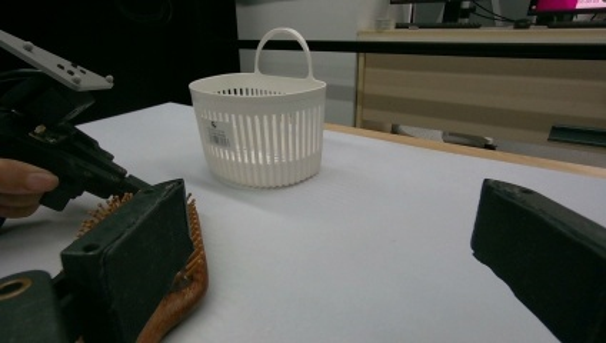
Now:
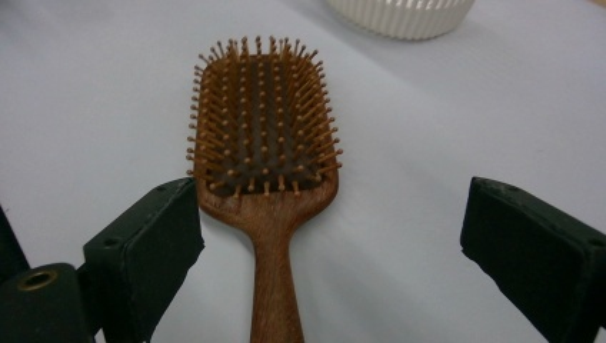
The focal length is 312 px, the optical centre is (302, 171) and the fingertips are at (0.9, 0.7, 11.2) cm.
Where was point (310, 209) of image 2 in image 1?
[177, 308]
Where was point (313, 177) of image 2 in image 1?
[178, 281]
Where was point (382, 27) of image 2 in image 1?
[256, 182]
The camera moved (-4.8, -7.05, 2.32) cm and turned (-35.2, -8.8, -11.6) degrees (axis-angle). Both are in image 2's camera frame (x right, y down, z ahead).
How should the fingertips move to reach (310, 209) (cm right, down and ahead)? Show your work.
Match in image 1: (177, 308)
Lens distortion: small
With the camera's turn undone = (177, 308) rotated by (35.2, 8.8, 11.6) degrees = (231, 86)
Parallax in y = 86 - 209 = -123 px
Pixels from centre = 86 - 171 = -85 px
Depth = (focal length · move down - pixels from centre · move ahead) / parallax = (312 · (-7.05) - (-85) · 2.32) / (-123) = (-2199.6 - (-197.2)) / (-123) = -2002.4 / (-123) = 16.3 cm
Right of the camera = (x - centre x) · depth / focal length = (310 - 302) · 16.3 / 312 = 0.4 cm
Down from the camera = (y - centre y) · depth / focal length = (209 - 171) · 16.3 / 312 = 2.0 cm
From the fingertips = (right, down, depth) - fingertips = (0.4, 2.0, 16.3) - (0.9, 0.7, 11.2) = (-0.5, 1.3, 5.1) cm
If I closed now, would that point be between the fingertips? no
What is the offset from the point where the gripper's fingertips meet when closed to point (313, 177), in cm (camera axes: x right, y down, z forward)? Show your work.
Match in image 1: (178, 281)
Lens distortion: small
With the camera's turn undone = (178, 281) rotated by (35.2, 8.8, 11.6) degrees = (233, 62)
Parallax in y = 62 - 177 = -115 px
Pixels from centre = 62 - 171 = -109 px
Depth = (focal length · move down - pixels from centre · move ahead) / parallax = (312 · (-7.05) - (-109) · 2.32) / (-115) = (-2199.6 - (-252.88)) / (-115) = -1946.72 / (-115) = 16.9 cm
Right of the camera = (x - centre x) · depth / focal length = (313 - 302) · 16.9 / 312 = 0.6 cm
Down from the camera = (y - centre y) · depth / focal length = (177 - 171) · 16.9 / 312 = 0.3 cm
From the fingertips = (right, down, depth) - fingertips = (0.6, 0.3, 16.9) - (0.9, 0.7, 11.2) = (-0.3, -0.4, 5.7) cm
If I closed now, would that point be between the fingertips? no
